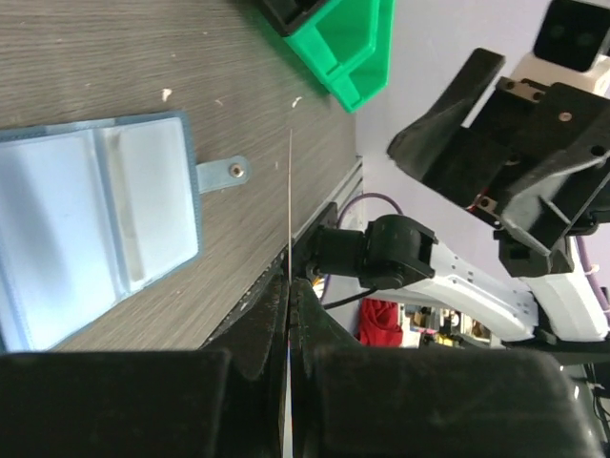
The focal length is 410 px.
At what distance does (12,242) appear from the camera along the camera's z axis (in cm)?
16.7

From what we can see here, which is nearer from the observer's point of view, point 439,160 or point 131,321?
point 131,321

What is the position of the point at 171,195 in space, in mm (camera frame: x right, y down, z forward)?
(-82, -21, 251)

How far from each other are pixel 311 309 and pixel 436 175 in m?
0.22

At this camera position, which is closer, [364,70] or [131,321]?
[131,321]

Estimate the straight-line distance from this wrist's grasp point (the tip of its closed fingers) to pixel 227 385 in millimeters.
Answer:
112

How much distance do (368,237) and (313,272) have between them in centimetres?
8.5

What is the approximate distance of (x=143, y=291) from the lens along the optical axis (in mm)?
260

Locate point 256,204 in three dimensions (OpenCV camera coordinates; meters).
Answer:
(-0.047, -0.024, 0.402)

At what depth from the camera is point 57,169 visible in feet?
0.60

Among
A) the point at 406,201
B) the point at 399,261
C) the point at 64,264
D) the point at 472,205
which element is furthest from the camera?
the point at 406,201

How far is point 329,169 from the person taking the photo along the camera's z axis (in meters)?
0.62

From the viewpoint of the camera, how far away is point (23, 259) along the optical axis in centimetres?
17.2

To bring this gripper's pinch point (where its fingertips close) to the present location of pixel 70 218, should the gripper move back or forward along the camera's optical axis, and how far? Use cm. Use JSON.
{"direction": "forward", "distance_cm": 4.3}

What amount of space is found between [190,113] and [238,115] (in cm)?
7.0

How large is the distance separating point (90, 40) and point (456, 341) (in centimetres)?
142.7

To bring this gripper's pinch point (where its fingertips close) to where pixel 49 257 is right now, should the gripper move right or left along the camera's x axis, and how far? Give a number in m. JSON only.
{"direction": "left", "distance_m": 0.110}

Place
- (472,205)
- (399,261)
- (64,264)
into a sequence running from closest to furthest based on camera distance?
(64,264), (472,205), (399,261)

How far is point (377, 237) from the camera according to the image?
0.51 metres

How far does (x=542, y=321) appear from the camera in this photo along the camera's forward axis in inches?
21.29

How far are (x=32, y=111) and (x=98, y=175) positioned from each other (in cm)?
4.0

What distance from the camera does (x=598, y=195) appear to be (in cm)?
32.1

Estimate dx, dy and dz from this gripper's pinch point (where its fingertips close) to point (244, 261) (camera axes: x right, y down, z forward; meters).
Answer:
(-0.051, 0.012, 0.239)

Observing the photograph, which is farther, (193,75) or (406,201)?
(406,201)

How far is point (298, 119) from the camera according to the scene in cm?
48.8

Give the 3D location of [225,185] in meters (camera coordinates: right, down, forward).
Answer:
(-0.063, -0.034, 0.324)

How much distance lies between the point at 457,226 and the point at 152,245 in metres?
0.68
